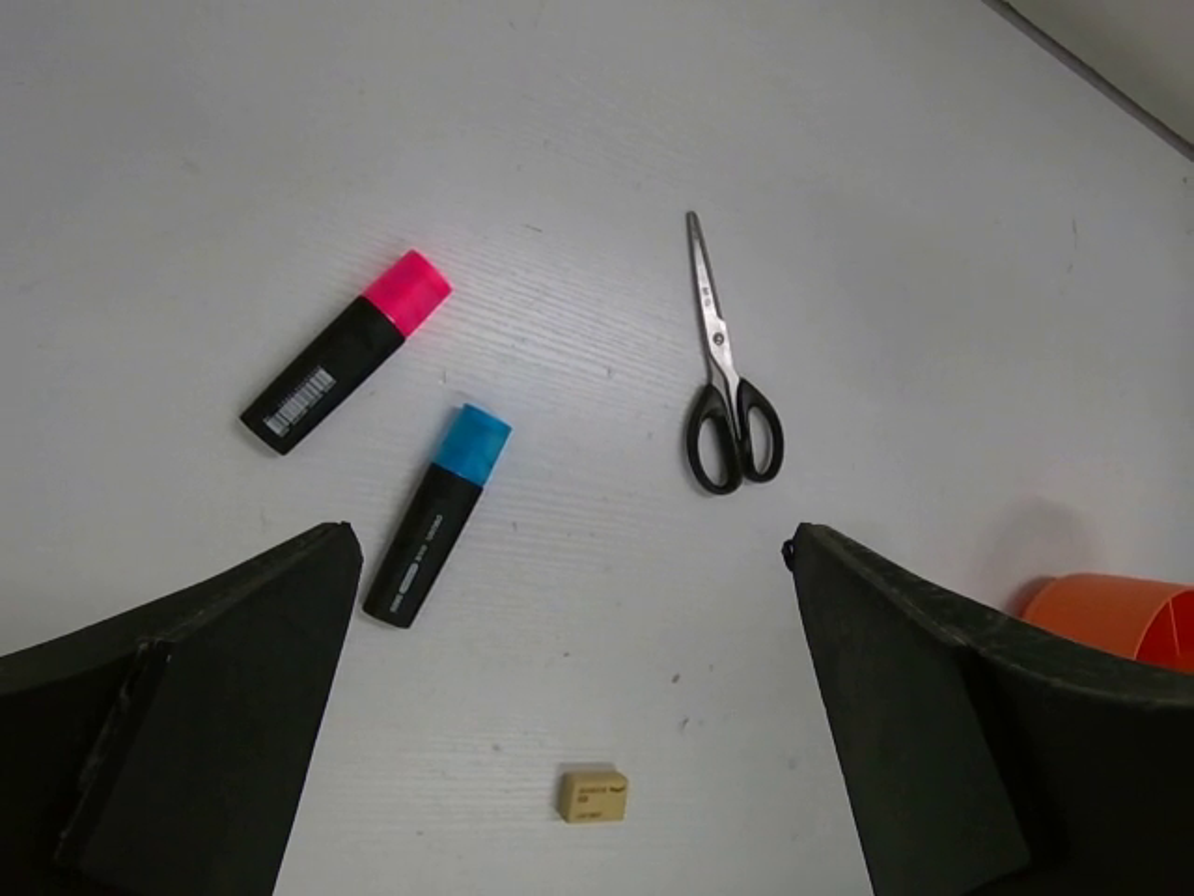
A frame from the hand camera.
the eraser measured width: 3 centimeters.
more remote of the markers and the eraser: The eraser.
